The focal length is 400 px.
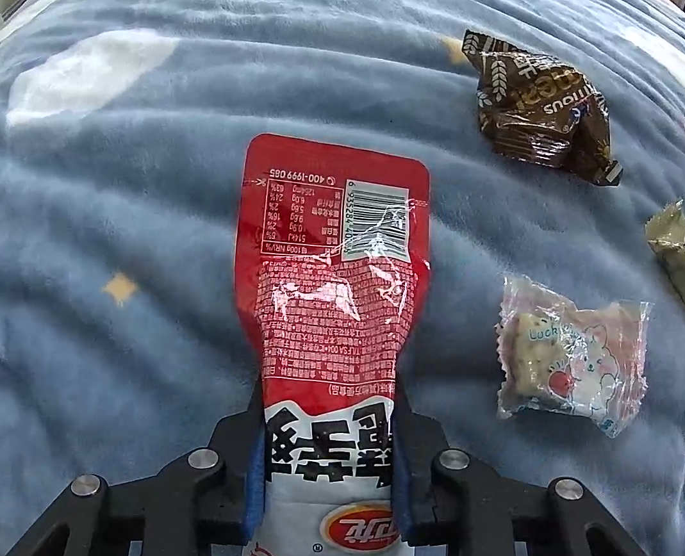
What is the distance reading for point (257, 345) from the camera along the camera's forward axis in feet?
0.34

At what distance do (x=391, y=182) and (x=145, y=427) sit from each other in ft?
0.38

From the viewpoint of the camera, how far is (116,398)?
114 millimetres

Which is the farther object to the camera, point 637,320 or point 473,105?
point 473,105

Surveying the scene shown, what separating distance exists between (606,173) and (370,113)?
4.37 inches

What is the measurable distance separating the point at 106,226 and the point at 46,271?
0.112ft

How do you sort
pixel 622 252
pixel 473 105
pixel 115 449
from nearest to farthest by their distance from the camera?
1. pixel 115 449
2. pixel 622 252
3. pixel 473 105

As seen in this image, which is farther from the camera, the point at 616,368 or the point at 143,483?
the point at 616,368

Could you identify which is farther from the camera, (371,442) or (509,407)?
(509,407)

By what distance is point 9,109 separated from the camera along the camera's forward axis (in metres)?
0.19

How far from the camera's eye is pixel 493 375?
122 millimetres

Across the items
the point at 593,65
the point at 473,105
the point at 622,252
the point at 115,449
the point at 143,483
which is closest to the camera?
the point at 143,483

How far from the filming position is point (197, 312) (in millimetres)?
128

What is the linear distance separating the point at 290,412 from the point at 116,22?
1.116 ft

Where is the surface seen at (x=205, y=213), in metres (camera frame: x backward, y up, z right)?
(-0.146, 0.025, -0.053)

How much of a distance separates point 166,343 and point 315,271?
58 mm

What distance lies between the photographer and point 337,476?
85 mm

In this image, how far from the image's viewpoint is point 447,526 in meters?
0.07

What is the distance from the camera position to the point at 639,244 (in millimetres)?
145

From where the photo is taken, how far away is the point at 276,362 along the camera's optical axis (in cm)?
9.7

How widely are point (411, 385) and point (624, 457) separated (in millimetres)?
91

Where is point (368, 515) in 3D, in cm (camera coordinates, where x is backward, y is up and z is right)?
(-8.2, -5.7, 0.7)

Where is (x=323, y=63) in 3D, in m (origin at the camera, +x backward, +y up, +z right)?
(-0.186, 0.113, -0.009)
